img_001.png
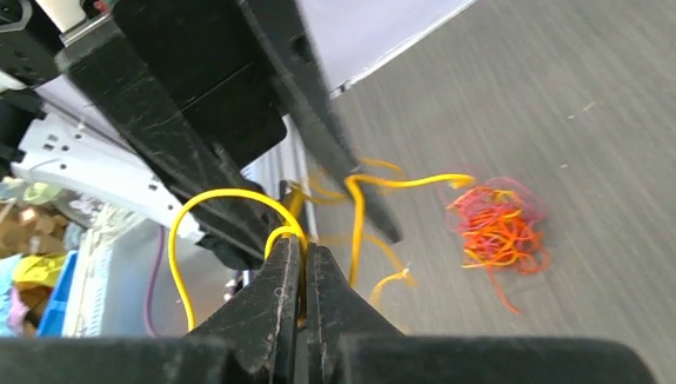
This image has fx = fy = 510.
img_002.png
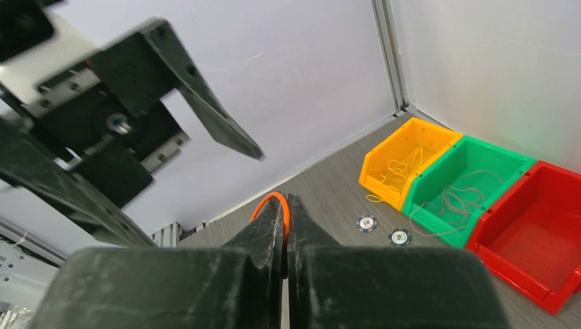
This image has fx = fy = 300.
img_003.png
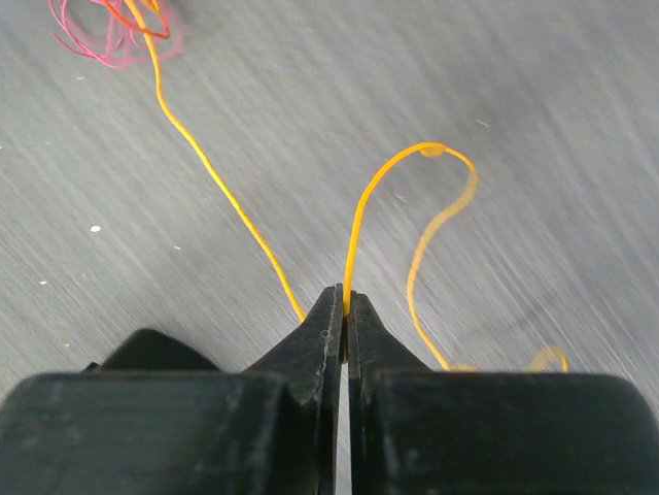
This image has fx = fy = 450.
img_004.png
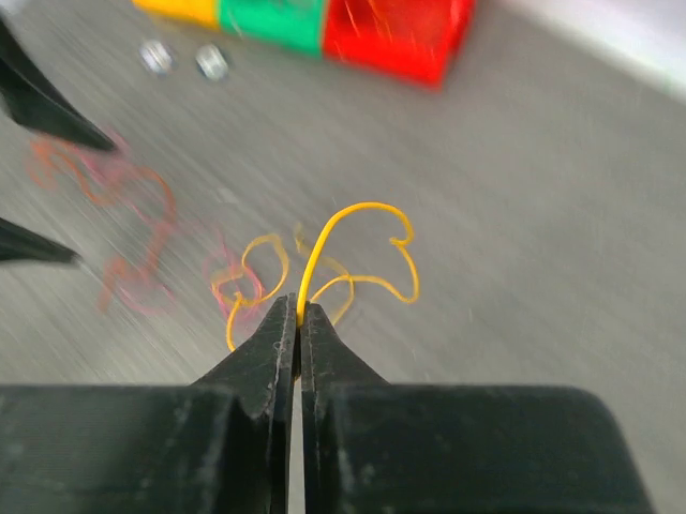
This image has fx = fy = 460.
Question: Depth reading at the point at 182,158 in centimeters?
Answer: 48.0cm

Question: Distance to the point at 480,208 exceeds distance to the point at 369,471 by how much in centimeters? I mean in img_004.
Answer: 39.2cm

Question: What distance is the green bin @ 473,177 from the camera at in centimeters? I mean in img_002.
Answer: 55.1cm

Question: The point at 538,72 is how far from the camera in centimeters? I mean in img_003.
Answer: 24.3cm

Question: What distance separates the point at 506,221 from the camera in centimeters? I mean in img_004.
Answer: 41.7cm

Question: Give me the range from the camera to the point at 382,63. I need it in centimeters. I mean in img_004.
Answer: 43.4cm

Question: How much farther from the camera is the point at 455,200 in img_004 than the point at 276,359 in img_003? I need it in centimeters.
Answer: 34.0cm

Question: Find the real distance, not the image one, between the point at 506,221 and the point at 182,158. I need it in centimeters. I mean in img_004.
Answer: 32.7cm

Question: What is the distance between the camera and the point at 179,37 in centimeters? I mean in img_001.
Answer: 17.9cm

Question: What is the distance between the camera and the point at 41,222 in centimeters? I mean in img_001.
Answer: 304.7cm

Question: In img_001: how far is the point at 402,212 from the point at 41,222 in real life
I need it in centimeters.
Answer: 312.2cm

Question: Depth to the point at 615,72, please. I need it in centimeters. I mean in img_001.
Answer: 50.8cm

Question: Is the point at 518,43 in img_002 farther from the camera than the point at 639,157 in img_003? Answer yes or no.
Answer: Yes

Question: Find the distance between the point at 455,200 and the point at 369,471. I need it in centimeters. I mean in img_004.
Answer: 41.4cm

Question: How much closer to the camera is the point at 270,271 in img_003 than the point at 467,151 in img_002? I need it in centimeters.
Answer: 24.8cm

